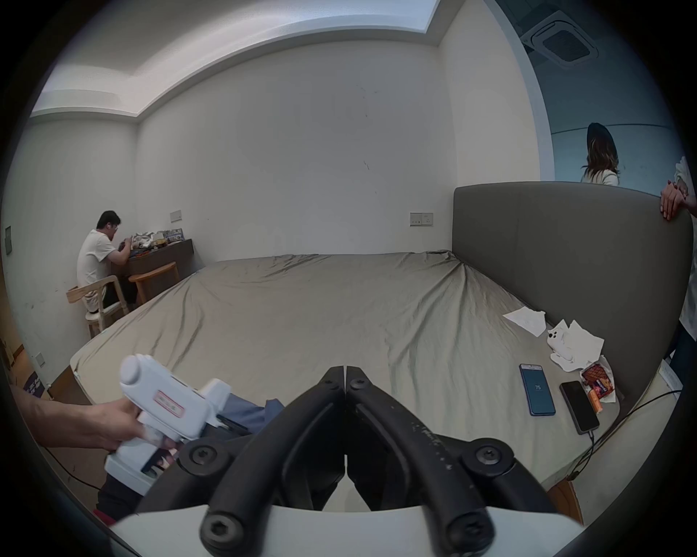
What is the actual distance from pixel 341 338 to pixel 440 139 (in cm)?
150.6

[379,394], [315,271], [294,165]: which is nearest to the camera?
[379,394]

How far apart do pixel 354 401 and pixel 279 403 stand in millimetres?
381

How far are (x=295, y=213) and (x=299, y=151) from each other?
1.514 ft

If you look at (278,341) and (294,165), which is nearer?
(278,341)

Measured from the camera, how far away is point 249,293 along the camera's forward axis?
909 mm

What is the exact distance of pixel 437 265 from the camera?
1178 mm

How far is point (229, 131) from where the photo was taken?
1.204 m

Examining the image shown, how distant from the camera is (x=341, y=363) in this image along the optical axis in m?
0.485

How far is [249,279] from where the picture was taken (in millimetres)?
1100

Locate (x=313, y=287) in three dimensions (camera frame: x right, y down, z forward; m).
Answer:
(-0.167, 0.038, 0.956)

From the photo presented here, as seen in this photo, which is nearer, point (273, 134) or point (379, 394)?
point (379, 394)

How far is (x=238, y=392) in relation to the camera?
38.4 centimetres

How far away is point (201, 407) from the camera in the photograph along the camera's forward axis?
172 millimetres

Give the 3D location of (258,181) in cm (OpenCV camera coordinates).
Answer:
(-68.7, -74.4, 135.8)

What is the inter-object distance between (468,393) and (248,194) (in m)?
1.724

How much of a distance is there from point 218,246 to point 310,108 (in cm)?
134.1

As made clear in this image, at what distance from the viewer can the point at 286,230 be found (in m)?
1.486

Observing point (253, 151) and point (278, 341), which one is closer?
point (278, 341)

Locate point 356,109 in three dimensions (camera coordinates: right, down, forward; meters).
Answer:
(0.057, -1.211, 1.148)

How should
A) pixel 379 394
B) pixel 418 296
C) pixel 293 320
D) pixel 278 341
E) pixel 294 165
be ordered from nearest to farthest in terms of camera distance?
pixel 379 394 < pixel 278 341 < pixel 293 320 < pixel 418 296 < pixel 294 165

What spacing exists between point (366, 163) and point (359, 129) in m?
0.267

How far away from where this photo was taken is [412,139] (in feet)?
3.954
